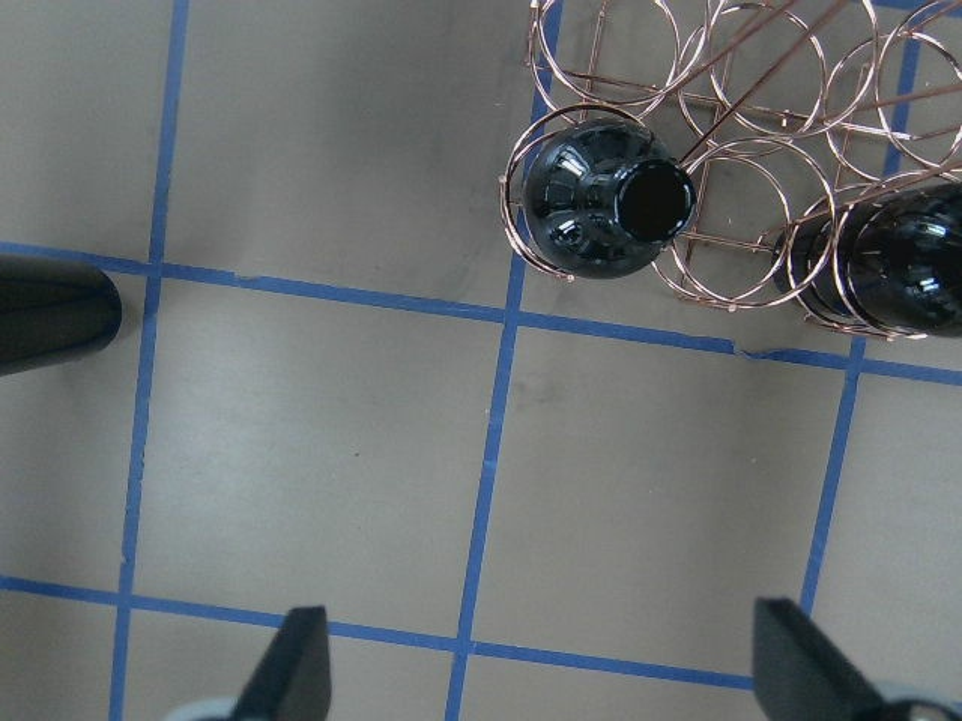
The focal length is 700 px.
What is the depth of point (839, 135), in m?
0.46
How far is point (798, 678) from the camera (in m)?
0.12
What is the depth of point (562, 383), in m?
0.48
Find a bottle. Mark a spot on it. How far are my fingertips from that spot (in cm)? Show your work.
Where the fingertips would meet: at (535, 612), depth ≈ 16.0 cm
Bottle: at (609, 196), depth ≈ 22.6 cm
Ahead = object depth − fingertip depth = 22.6 − 16.0 = 6.6 cm
Right of the fingertips ≈ 2.9 cm
Down from the fingertips ≈ -11.1 cm
Straight-line distance = √(ahead² + right² + down²) = √(6.6² + 2.9² + (-11.1)²) = 13.2 cm
